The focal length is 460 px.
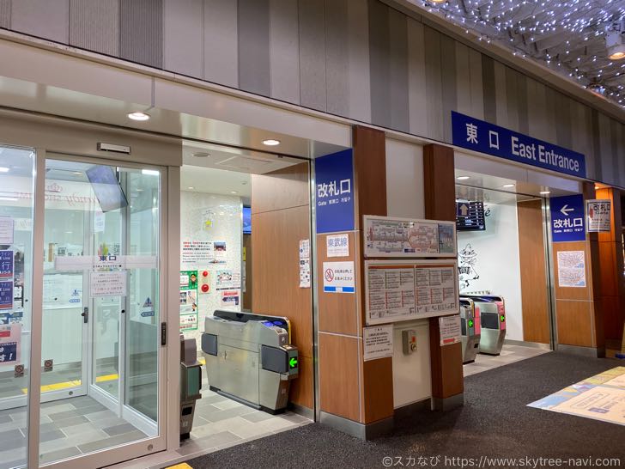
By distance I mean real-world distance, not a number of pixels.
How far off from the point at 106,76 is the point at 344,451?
10.5ft

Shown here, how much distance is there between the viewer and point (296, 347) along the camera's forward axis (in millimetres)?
4641

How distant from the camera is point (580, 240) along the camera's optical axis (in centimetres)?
728

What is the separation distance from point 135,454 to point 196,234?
423cm

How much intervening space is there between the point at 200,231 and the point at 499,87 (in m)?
4.81

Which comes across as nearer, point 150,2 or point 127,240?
point 150,2

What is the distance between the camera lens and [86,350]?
3.81 metres

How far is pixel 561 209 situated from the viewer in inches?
296

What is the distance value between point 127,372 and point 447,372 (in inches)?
121

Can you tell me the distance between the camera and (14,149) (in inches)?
126

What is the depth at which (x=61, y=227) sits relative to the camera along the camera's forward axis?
11.3 ft

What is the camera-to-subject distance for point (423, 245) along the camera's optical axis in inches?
181

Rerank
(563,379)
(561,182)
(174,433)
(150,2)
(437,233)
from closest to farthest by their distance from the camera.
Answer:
(150,2) < (174,433) < (437,233) < (563,379) < (561,182)

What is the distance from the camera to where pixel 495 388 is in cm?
543

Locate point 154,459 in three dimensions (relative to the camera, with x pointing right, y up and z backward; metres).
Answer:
(-1.21, -1.72, -3.54)

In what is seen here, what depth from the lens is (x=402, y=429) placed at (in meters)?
4.17

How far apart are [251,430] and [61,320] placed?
1898mm

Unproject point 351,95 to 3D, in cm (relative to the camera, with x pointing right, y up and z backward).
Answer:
(35, 125, -416)

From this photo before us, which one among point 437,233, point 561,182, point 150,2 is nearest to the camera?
point 150,2

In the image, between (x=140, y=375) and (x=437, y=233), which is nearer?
(x=140, y=375)

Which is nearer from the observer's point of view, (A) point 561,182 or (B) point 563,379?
(B) point 563,379

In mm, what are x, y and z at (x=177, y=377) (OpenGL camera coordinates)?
(-1096, -1159, -3746)

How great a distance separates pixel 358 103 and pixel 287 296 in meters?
2.07
